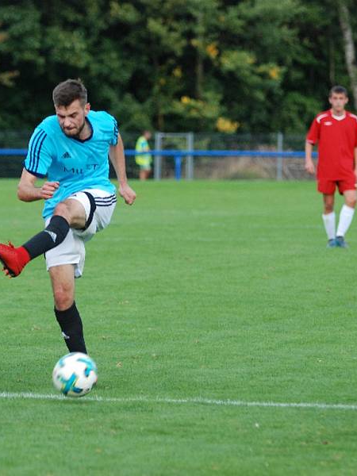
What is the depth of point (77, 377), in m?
12.98
